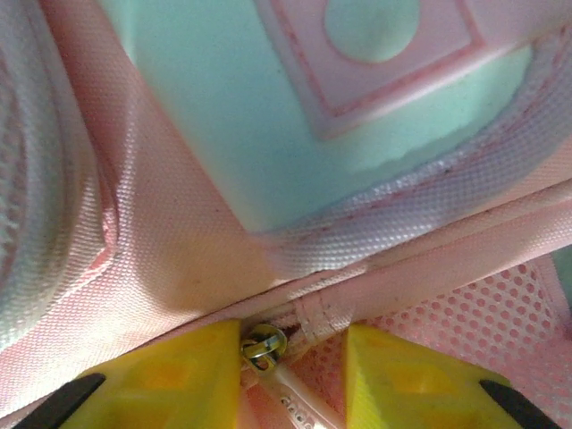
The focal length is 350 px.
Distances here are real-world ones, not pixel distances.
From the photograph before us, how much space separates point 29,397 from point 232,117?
8.7 centimetres

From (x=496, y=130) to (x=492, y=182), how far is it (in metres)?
0.010

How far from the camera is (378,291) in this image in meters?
0.080

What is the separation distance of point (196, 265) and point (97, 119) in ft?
0.118

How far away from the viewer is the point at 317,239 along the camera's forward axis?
7.3cm

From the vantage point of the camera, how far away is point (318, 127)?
6.7 cm

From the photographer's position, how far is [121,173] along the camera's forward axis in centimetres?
7.0

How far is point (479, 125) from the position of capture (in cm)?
6.7

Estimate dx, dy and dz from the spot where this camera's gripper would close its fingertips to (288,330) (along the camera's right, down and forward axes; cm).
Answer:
(-0.1, -0.6, -1.0)

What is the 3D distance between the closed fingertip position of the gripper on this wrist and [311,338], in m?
0.013

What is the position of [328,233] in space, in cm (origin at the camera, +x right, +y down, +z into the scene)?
(0.9, 0.4, 7.2)

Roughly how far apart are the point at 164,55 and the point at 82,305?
56 mm

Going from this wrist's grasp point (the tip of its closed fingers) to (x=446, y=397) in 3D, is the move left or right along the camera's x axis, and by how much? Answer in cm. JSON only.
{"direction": "right", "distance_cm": 2.6}

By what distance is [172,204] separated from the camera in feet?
0.239

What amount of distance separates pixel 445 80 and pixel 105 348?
0.096 meters

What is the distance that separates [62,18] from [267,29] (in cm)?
3.7

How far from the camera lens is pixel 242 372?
0.277ft

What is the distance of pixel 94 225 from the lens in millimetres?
70

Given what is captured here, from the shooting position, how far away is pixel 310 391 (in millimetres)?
84

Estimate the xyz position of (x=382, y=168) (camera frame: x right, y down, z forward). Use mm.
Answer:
(19, -9, 69)

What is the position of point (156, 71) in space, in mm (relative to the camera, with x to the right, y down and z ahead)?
(-24, -27, 65)
